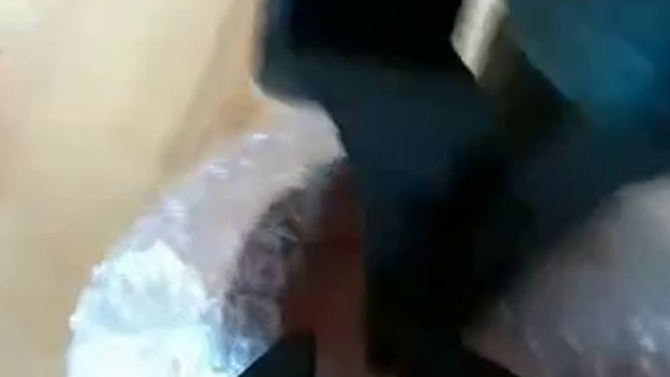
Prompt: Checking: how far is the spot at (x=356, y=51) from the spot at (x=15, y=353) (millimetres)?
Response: About 163 mm.

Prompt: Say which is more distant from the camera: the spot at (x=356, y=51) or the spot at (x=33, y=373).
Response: The spot at (x=33, y=373) is further away.

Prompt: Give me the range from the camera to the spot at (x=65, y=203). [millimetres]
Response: Its depth is about 217 mm.

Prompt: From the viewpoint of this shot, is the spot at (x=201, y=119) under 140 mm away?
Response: No

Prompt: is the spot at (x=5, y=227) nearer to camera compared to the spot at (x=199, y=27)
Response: Yes

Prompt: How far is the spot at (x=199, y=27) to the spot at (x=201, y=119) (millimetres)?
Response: Best guess: 43 mm.

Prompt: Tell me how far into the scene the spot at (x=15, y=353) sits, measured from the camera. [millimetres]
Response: About 192 mm from the camera.

